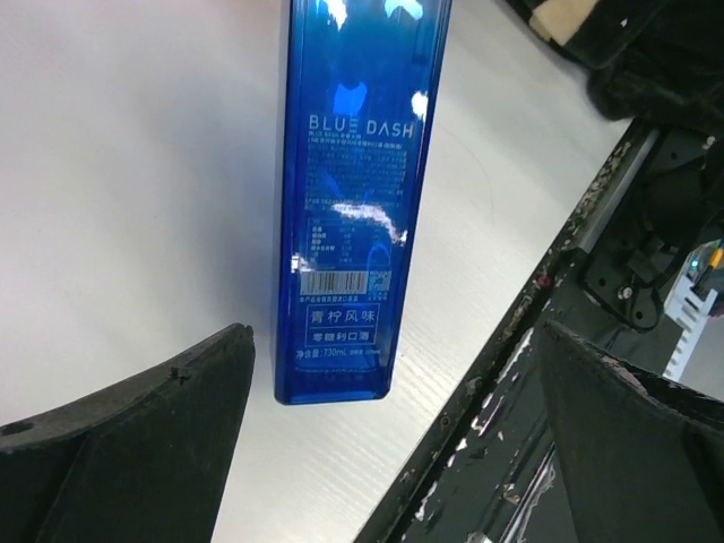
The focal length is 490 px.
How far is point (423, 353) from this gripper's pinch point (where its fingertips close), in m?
0.18

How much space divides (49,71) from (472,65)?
279mm

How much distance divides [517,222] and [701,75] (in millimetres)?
199

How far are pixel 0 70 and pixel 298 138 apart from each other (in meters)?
0.22

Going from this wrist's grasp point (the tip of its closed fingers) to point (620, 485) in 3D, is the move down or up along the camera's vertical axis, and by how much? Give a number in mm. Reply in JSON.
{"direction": "down", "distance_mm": 23}

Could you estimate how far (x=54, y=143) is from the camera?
29.1 cm

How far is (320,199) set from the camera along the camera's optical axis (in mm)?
189

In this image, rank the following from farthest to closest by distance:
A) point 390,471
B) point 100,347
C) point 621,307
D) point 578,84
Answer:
point 578,84 > point 621,307 > point 390,471 > point 100,347

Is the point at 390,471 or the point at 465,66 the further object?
the point at 465,66

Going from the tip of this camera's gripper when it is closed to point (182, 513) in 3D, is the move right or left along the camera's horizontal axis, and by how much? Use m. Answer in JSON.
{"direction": "left", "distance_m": 0.047}

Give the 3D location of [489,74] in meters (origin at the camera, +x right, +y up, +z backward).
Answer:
(0.099, 0.153, -0.370)

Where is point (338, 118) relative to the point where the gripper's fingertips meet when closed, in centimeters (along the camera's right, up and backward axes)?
(-1.8, 7.5, -3.0)

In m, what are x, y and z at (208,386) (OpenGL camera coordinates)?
(-0.035, -0.026, -0.115)

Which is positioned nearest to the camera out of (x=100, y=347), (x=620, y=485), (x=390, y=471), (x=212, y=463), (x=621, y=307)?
(x=620, y=485)

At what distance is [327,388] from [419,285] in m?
0.13

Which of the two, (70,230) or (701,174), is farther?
(701,174)

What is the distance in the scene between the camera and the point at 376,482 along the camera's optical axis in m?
0.30

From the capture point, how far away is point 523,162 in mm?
364

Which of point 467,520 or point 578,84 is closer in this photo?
point 467,520

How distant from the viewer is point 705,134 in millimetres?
401

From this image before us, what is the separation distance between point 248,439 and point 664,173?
34.6 cm

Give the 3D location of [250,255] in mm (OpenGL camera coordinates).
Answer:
(-67, 10, -305)

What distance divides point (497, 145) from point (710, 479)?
32.7cm

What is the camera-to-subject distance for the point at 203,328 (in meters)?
0.29

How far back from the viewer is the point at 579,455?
111mm

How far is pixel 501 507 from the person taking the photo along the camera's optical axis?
31.0 centimetres

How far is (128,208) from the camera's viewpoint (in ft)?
0.96
